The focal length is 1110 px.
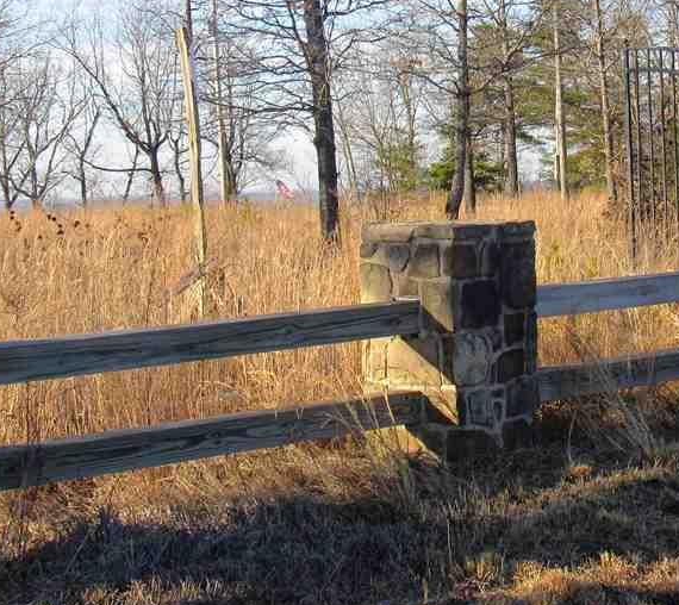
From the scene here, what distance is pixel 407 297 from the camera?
5.39 meters

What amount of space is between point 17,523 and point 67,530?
199 millimetres

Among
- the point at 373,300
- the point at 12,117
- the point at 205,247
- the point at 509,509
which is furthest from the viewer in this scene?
the point at 12,117

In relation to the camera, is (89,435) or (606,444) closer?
(89,435)

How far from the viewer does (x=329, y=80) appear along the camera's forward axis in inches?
513

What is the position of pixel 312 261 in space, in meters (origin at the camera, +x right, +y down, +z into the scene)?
(-0.19, -0.29, 7.76)

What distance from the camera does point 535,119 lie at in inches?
1374

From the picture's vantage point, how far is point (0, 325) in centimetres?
611

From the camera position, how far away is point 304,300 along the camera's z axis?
6751 millimetres

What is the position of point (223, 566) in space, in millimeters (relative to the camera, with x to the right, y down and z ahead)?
(-423, 964, 4138)

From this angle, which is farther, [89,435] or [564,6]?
[564,6]

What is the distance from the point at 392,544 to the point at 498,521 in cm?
51

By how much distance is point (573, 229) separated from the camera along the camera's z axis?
10.6 meters

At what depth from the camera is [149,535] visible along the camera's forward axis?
4.34 meters

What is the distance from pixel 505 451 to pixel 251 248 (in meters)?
4.87

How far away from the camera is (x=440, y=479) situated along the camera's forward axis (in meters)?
5.06

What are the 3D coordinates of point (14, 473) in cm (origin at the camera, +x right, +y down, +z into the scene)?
(-121, 64, 424)

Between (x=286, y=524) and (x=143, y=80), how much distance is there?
28.3m

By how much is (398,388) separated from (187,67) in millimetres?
4552

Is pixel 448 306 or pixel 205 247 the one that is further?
pixel 205 247

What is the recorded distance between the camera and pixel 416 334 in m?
5.31

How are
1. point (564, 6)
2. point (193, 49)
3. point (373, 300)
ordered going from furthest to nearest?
point (564, 6) → point (193, 49) → point (373, 300)

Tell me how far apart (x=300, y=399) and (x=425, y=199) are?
10.9 m
